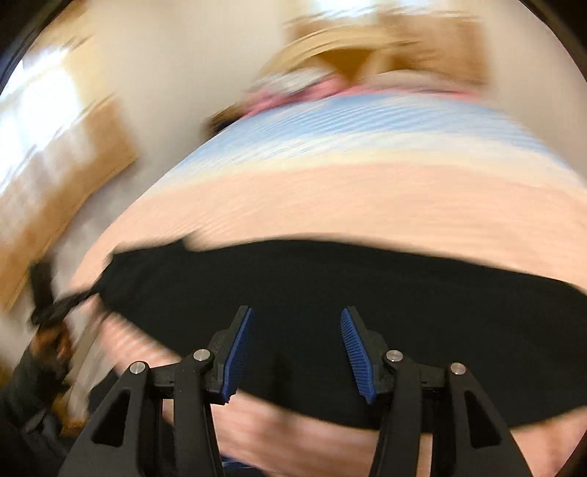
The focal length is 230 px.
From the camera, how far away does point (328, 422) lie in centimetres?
13.4

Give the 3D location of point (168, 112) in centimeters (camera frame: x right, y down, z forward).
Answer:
(-112.8, -125.1, 147.9)

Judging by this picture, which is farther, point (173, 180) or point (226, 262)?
point (173, 180)

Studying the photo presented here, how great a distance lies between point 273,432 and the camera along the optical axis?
140 millimetres

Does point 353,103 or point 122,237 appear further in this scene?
point 353,103

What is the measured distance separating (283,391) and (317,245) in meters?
0.146

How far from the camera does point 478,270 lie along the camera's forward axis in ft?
0.505

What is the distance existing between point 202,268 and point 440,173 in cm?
39.6

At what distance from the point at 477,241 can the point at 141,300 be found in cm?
43.3

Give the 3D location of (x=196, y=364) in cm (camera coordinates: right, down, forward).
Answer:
(-3.5, 4.0, 6.7)

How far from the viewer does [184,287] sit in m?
0.258

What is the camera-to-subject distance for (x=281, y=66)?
1.370 metres

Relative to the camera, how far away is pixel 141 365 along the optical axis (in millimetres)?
61

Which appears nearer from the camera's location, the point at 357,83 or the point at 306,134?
the point at 306,134

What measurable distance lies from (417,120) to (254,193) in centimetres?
55.3

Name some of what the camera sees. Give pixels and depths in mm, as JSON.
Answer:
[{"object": "pants", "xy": [330, 294], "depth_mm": 187}]

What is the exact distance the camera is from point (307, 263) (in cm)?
22.2

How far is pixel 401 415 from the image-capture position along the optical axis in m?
0.046
